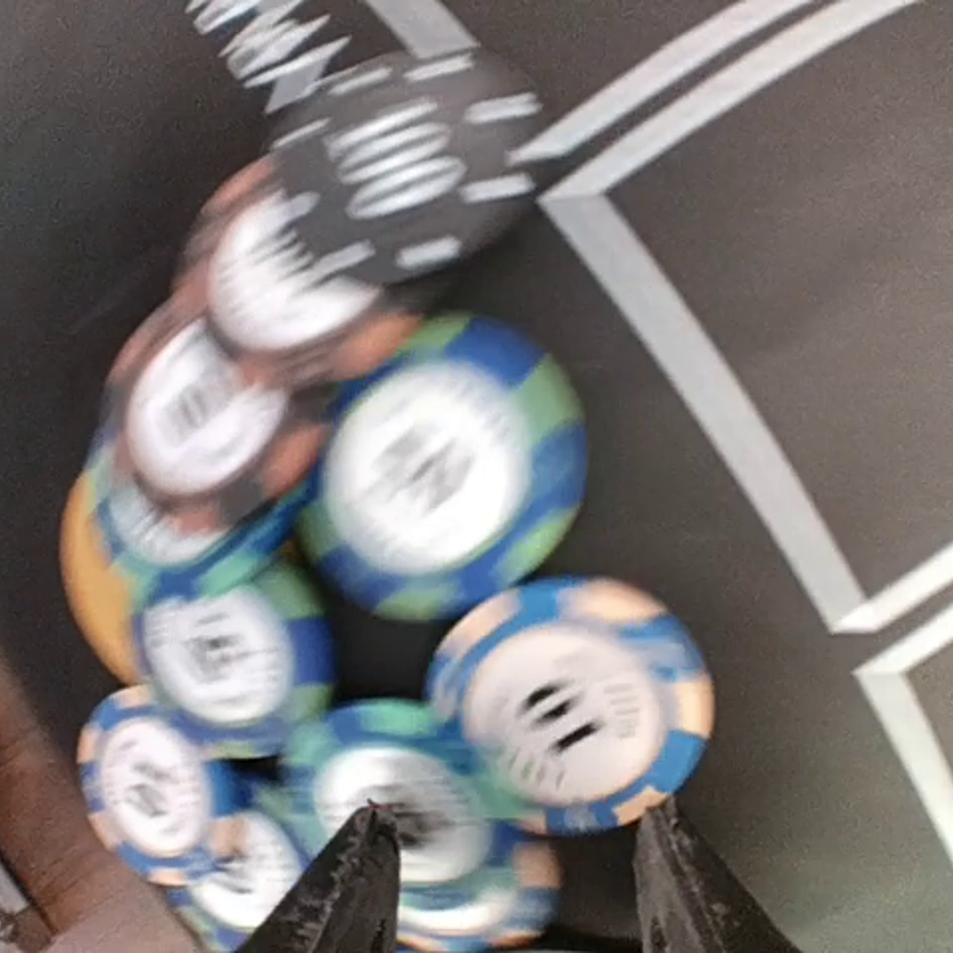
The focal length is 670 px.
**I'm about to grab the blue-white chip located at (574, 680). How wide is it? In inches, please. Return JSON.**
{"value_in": 1.2}

